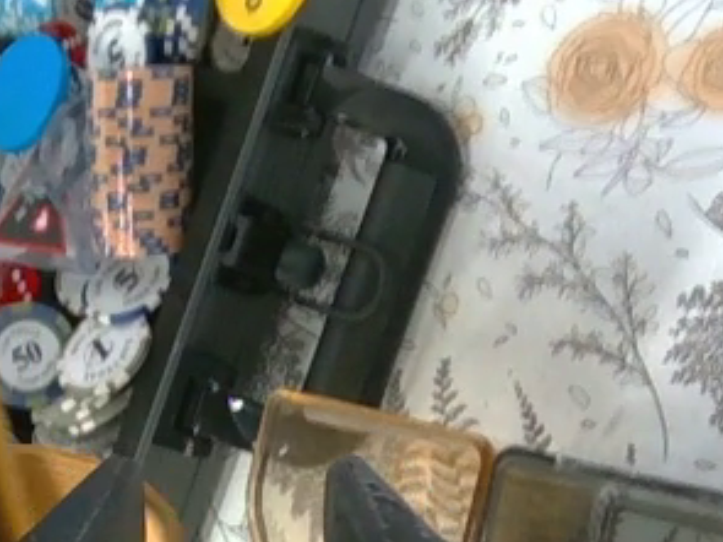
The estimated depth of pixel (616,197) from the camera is 354 mm.
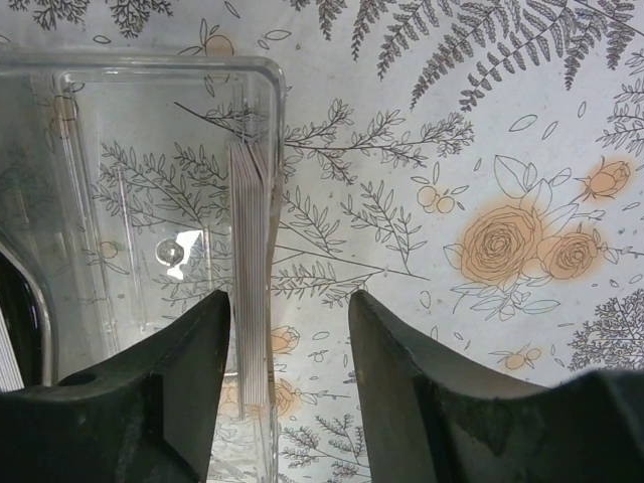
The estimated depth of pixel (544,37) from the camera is 178 mm.
